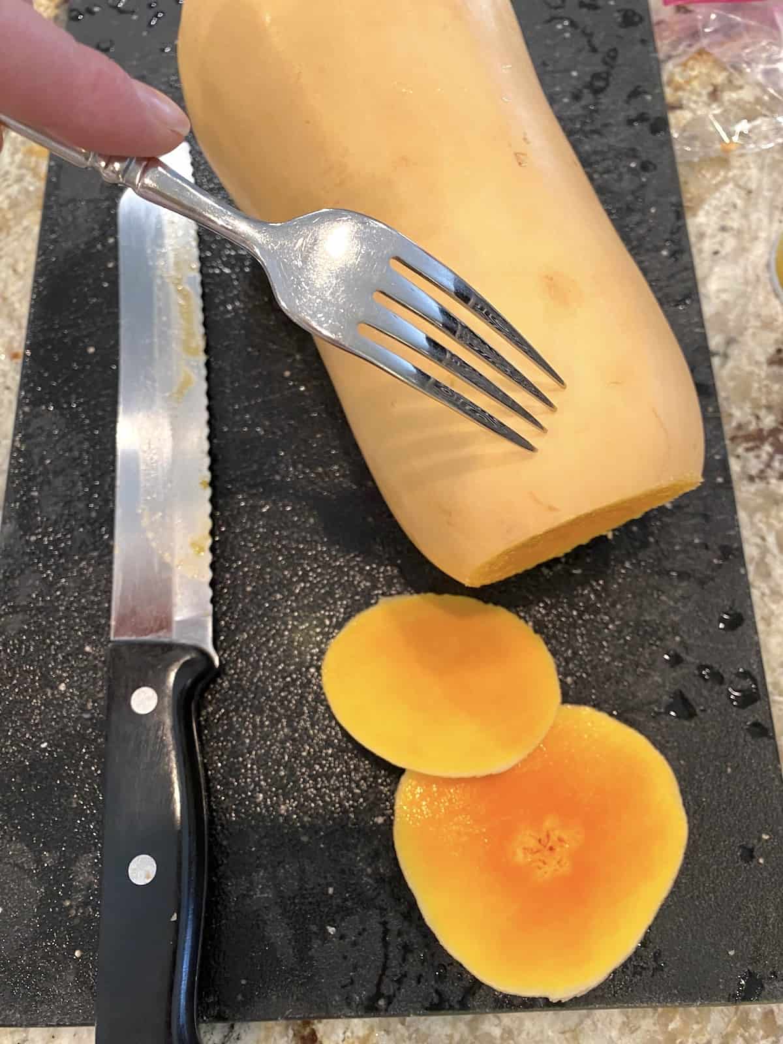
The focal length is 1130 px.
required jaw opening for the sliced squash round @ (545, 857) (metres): 0.07
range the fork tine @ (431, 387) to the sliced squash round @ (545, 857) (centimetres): 12
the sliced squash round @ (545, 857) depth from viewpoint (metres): 0.29
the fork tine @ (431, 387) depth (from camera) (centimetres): 26
